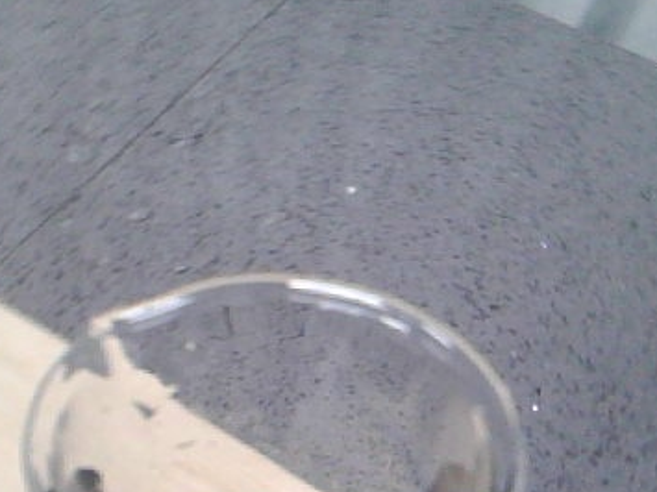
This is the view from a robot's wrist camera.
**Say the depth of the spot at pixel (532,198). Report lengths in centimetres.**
~40.0 cm

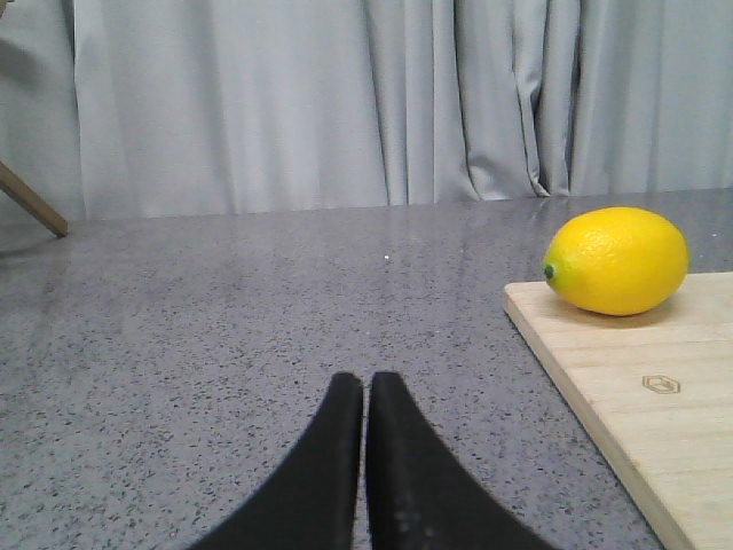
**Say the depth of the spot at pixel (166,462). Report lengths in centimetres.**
~26.1 cm

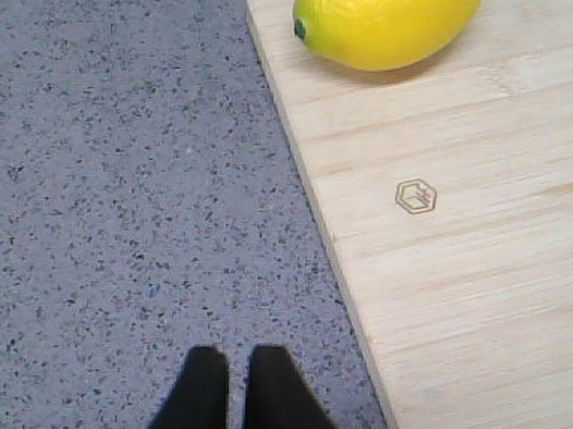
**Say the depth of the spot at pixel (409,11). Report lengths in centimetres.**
~29.1 cm

